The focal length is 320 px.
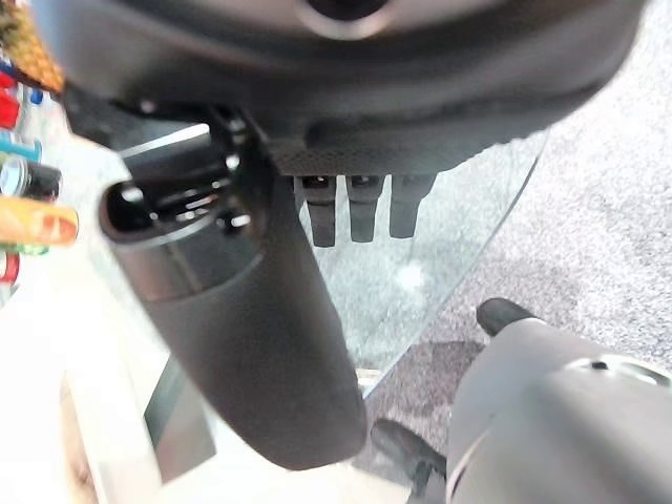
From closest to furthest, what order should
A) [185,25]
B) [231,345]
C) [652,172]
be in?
[185,25] < [231,345] < [652,172]

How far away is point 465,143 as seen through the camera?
0.06 m

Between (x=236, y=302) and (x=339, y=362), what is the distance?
0.117ft

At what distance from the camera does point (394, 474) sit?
60.4 centimetres

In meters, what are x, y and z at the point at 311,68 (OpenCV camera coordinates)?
(-0.003, -0.029, 0.048)

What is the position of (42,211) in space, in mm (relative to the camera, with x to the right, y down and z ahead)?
(-458, -78, 498)

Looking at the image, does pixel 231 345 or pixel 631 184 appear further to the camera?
pixel 631 184

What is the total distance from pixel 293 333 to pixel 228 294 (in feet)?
0.06

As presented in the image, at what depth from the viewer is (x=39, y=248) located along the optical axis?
520 millimetres

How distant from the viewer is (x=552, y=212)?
22.35 inches

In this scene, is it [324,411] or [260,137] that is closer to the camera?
[260,137]

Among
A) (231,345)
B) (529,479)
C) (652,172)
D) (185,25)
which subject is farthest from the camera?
(652,172)

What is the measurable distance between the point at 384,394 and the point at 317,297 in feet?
2.10

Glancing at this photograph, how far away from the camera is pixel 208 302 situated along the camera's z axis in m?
0.06

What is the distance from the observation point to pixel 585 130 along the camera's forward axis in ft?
1.81

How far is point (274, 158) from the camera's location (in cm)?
6.8

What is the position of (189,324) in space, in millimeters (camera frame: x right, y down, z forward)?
(-28, 13, 62)

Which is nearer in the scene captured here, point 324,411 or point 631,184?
point 324,411

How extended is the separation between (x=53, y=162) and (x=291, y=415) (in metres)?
0.80

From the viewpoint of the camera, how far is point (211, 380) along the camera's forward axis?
71 millimetres

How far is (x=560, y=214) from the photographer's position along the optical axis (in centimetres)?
56.2

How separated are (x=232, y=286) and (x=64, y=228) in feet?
2.05

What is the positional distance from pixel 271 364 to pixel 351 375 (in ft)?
0.09
